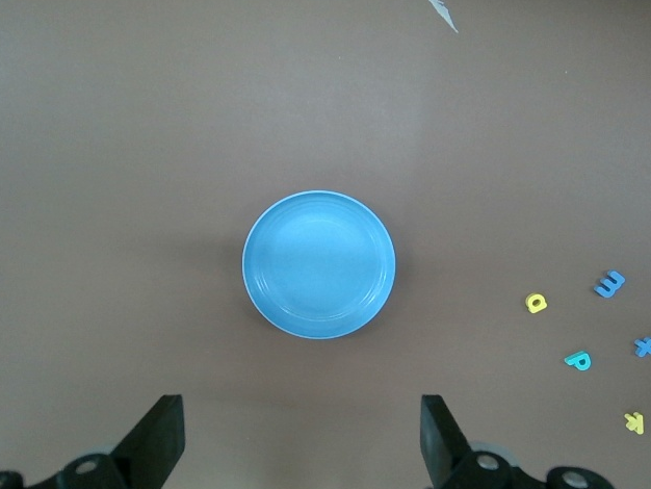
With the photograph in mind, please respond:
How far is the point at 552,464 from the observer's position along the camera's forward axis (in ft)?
1.951

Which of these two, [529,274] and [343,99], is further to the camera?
[529,274]

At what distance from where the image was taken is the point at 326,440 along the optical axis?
584 millimetres

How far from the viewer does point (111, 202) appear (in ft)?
1.728

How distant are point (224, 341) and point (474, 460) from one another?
0.495 metres

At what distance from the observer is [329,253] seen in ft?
1.761

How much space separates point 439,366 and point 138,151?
1.638 feet

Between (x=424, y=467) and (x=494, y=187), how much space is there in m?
0.419

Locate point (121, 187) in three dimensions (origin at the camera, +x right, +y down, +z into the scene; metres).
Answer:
(-0.265, -0.074, 0.524)

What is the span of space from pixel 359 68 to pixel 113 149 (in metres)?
0.328

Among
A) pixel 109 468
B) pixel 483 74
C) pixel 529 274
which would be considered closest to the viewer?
pixel 109 468

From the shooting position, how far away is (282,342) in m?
0.559

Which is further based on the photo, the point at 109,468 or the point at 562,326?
the point at 562,326

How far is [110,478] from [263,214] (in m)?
0.423

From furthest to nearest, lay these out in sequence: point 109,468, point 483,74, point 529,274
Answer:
point 529,274 → point 483,74 → point 109,468

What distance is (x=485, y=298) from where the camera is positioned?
553 mm

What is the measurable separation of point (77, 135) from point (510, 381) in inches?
26.55

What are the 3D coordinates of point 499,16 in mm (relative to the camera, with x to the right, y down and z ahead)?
(216, -283, 497)

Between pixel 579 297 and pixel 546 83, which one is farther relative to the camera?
pixel 579 297

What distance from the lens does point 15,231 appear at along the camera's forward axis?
53.1cm

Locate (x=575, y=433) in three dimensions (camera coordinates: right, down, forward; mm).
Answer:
(373, 282, 588)

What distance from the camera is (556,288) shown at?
1.814ft

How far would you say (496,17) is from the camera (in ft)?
1.631
